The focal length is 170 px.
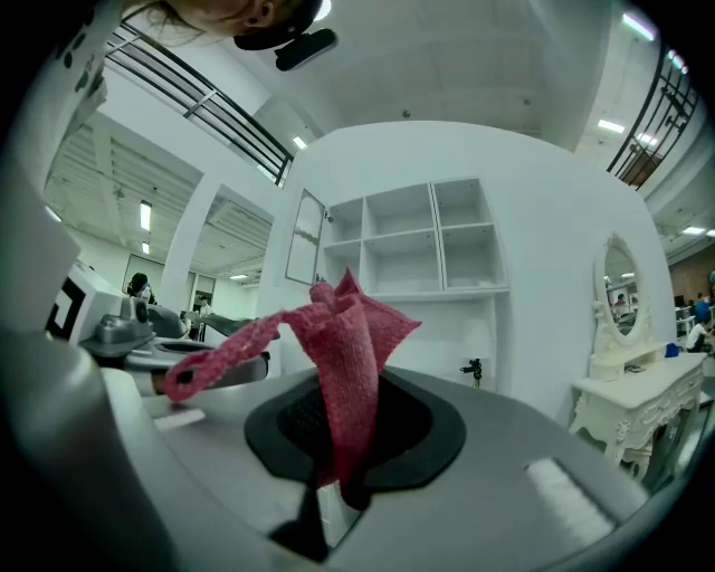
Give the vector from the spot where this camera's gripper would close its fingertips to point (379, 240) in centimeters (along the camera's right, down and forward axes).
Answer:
(10.4, -28.0, 80.6)

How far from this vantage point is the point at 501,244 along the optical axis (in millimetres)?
608

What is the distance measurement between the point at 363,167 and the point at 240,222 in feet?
7.19

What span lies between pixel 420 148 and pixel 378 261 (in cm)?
110.6

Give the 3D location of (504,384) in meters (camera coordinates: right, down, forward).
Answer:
(0.630, 0.456, 0.544)

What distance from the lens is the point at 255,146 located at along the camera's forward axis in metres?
1.85

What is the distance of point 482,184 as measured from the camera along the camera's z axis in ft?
2.29

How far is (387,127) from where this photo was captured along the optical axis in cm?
146.5

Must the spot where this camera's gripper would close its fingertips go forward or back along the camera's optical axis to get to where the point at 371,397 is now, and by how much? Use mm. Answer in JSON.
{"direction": "back", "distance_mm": 29}

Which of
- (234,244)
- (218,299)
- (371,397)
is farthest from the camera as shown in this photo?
(218,299)

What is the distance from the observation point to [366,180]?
133.7cm

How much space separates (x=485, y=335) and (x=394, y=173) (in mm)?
1298

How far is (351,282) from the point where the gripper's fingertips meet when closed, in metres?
0.06

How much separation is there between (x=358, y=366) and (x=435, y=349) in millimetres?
939

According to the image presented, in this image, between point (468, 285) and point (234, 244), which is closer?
point (468, 285)

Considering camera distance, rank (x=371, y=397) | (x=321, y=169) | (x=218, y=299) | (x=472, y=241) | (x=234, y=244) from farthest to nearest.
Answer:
(x=218, y=299) → (x=234, y=244) → (x=321, y=169) → (x=472, y=241) → (x=371, y=397)

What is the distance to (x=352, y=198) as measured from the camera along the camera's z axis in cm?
103.4

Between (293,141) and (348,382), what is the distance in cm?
508.9

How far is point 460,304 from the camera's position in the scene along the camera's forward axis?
848mm

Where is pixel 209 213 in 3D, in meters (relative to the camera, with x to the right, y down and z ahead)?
(-2.438, -1.090, 2.052)

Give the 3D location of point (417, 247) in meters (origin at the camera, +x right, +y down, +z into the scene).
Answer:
(0.327, -0.203, 0.958)

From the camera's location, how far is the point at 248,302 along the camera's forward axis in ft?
18.06

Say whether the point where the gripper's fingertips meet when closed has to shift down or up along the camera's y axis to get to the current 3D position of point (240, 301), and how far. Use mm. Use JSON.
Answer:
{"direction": "down", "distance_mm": 681}

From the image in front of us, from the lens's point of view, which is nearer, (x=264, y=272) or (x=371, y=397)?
(x=371, y=397)

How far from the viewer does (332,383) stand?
71 mm

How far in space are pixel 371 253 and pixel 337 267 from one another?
281 mm

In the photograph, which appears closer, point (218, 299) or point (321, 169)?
point (321, 169)
